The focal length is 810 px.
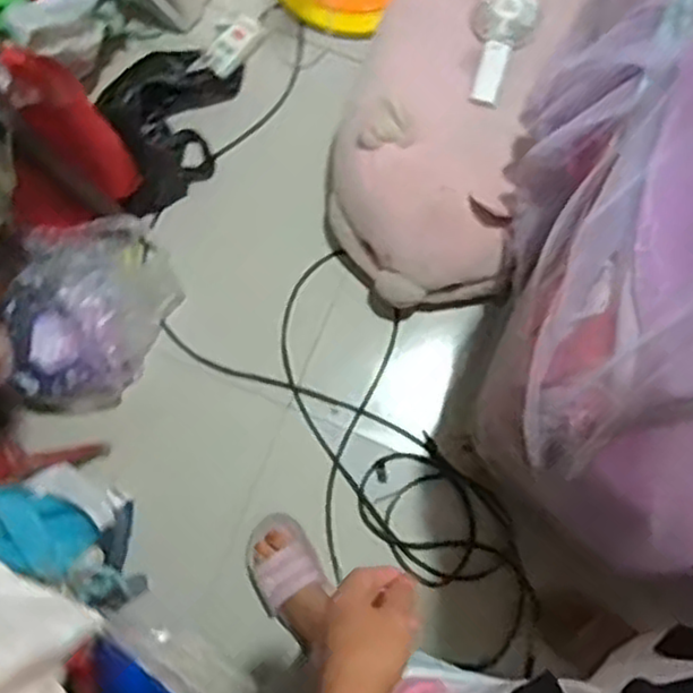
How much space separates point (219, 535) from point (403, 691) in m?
0.648

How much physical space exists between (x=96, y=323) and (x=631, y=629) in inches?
35.04

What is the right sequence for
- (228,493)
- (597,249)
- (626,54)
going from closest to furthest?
(597,249) < (626,54) < (228,493)

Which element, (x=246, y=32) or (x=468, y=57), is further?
(x=246, y=32)

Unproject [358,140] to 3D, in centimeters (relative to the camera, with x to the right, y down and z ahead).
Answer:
(1.7, -29.4, 116.0)

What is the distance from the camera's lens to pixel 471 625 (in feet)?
3.858

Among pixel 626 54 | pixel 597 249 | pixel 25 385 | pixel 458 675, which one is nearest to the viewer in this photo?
pixel 458 675

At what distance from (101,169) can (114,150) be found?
3.8 centimetres

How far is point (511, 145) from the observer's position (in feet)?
3.879

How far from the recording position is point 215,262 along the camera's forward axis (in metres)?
1.329

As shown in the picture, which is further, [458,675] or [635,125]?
[635,125]

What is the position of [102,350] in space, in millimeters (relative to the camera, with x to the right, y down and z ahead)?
(-358, 6, 1190)

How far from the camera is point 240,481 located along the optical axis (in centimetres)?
130.6

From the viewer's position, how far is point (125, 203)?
1.257m

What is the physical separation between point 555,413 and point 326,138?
79.8cm

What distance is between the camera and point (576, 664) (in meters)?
1.171

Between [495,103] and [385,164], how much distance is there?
0.204 meters

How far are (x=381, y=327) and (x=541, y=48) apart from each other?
0.481m

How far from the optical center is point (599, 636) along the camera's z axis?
118.0cm

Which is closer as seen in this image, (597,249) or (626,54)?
(597,249)

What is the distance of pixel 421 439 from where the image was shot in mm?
1249

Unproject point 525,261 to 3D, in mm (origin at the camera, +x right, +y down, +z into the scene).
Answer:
(244, -116, 1101)

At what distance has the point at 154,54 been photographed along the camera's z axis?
132.8cm
